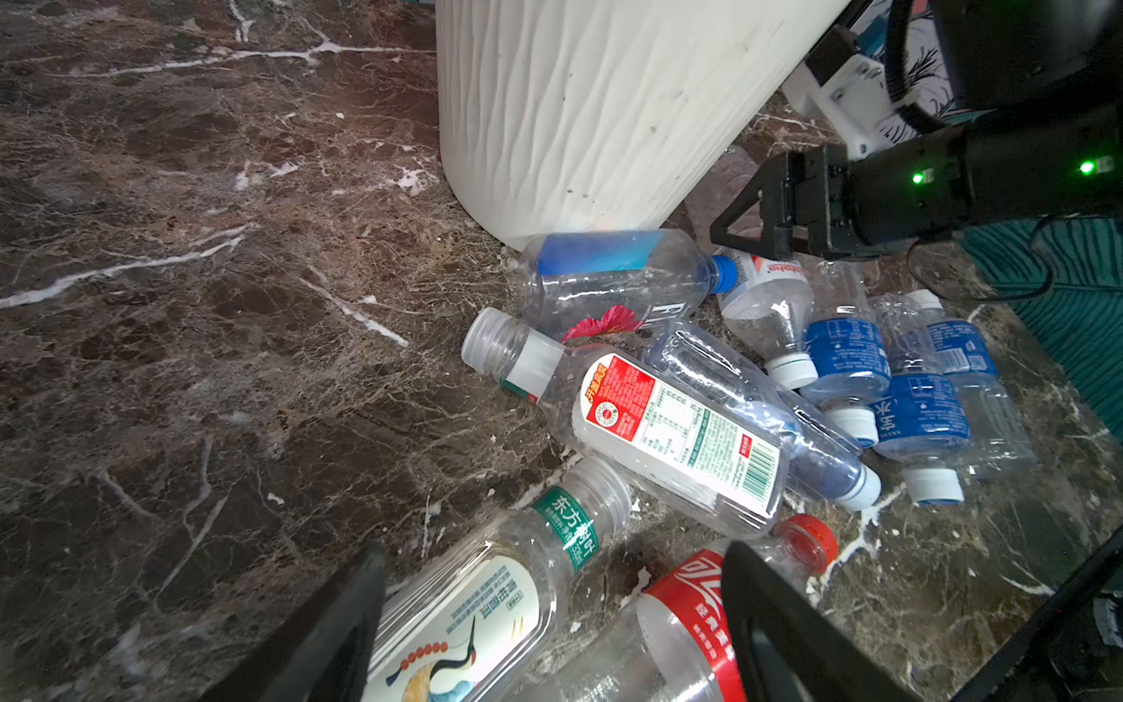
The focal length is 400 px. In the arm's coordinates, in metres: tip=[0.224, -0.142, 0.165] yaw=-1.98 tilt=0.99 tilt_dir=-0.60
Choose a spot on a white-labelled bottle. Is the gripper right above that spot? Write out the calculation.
White-labelled bottle: at (481, 608)
Where the gripper would land: (484, 568)
Error right in the picture ≈ 0.000 m
Error up in the picture ≈ -0.014 m
Picture right, in the arm's axes = (cos(yaw), sin(yaw)) = (cos(-1.98), sin(-1.98)) = (-0.398, -0.917)
Picture up, in the arm's axes = (-sin(yaw), cos(yaw)) = (0.917, -0.398)
Move = error right × picture right + error up × picture up = 0.000 × (-0.398, -0.917) + (-0.014) × (0.917, -0.398) = (-0.013, 0.006) m
Target = tip + move = (0.224, -0.142) + (-0.013, 0.006) = (0.211, -0.136) m
Distance to move = √((-0.013)² + 0.006²) = 0.014 m
Lined up (within 0.02 m)? 0.014 < 0.02, so yes
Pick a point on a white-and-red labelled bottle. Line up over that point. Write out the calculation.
White-and-red labelled bottle: at (661, 654)
Where the gripper would land: (484, 568)
Error right in the picture ≈ 0.094 m
Error up in the picture ≈ -0.036 m
Picture right, in the arm's axes = (cos(yaw), sin(yaw)) = (cos(-1.98), sin(-1.98)) = (-0.398, -0.917)
Picture up, in the arm's axes = (-sin(yaw), cos(yaw)) = (0.917, -0.398)
Move = error right × picture right + error up × picture up = 0.094 × (-0.398, -0.917) + (-0.036) × (0.917, -0.398) = (-0.070, -0.072) m
Target = tip + move = (0.224, -0.142) + (-0.070, -0.072) = (0.154, -0.214) m
Distance to move = √((-0.070)² + (-0.072)²) = 0.100 m
Lined up before moving (within 0.02 m)? 0.100 ≥ 0.02, so no
